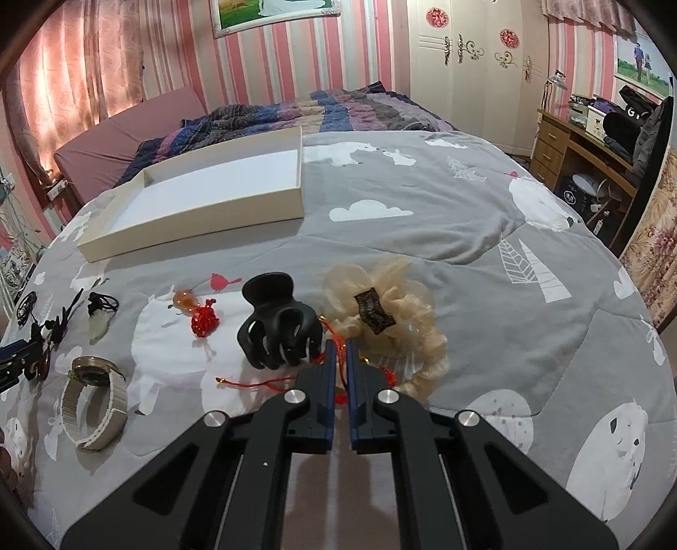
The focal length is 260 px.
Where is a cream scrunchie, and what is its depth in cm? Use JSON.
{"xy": [407, 300], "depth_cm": 13.3}
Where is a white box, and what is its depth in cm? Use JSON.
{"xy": [243, 182], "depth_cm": 32.4}
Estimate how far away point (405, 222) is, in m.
0.24
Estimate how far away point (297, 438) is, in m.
0.06
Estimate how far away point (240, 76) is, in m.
2.06
